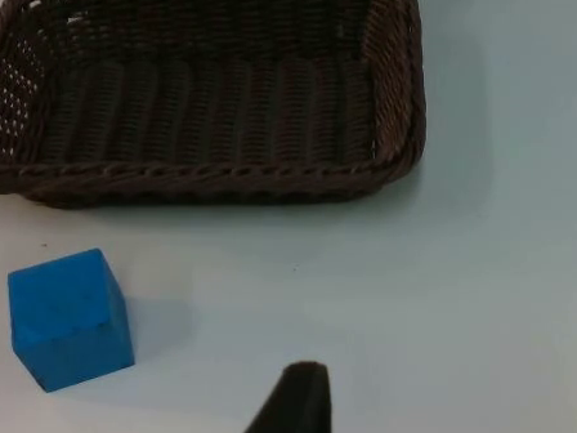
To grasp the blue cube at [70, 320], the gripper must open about 60 millimeters.
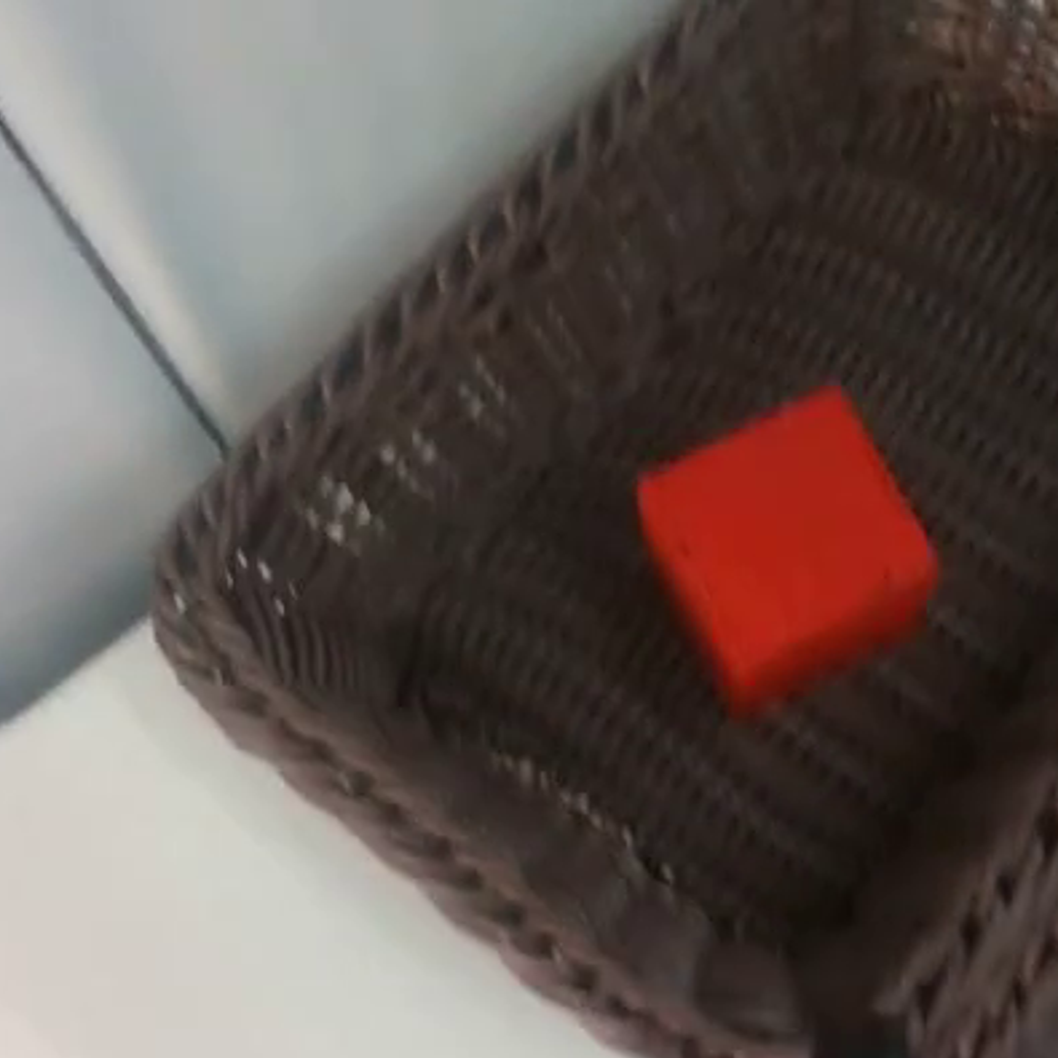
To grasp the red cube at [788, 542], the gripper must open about 54 millimeters.
